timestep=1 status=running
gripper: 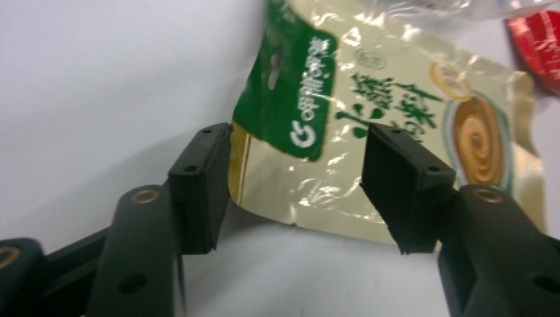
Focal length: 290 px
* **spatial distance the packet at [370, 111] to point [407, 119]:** 2 centimeters
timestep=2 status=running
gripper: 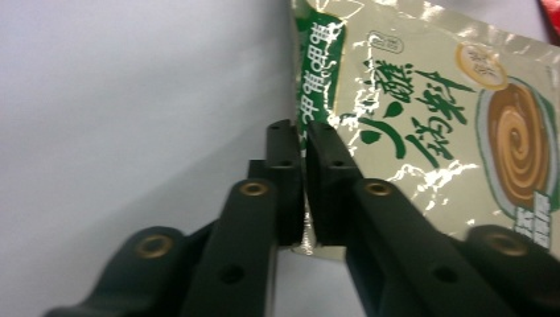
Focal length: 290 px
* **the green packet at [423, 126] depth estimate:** 11 centimeters
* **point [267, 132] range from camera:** 10 centimeters
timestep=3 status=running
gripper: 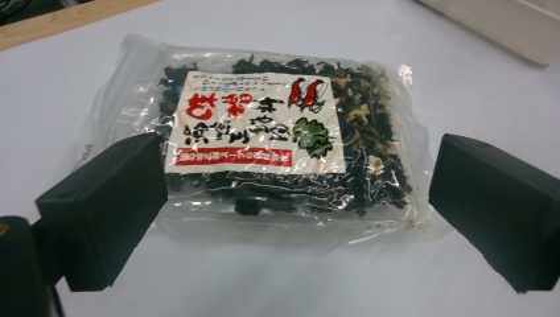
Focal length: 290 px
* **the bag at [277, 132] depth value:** 20 centimeters
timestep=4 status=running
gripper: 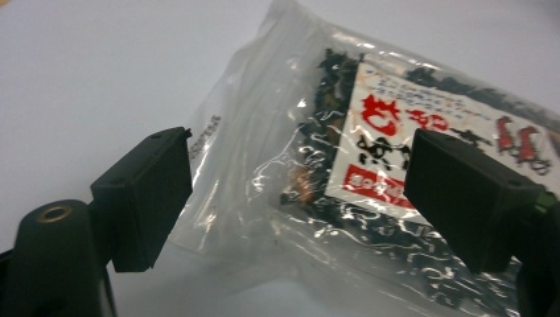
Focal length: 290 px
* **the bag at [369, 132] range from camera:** 14 centimeters
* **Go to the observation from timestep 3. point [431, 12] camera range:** 37 centimeters
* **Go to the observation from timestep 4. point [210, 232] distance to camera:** 12 centimeters
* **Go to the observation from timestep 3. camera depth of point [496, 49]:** 34 centimeters
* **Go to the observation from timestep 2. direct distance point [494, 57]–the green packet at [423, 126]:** 6 centimeters
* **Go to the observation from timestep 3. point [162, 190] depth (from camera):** 9 centimeters
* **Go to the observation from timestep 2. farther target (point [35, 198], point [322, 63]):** point [322, 63]
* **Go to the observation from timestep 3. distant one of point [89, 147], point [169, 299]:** point [89, 147]
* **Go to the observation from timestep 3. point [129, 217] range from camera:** 7 centimeters
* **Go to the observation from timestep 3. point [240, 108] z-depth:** 22 centimeters
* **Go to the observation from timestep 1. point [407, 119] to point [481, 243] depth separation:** 9 centimeters
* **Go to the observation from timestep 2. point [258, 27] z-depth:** 12 centimeters
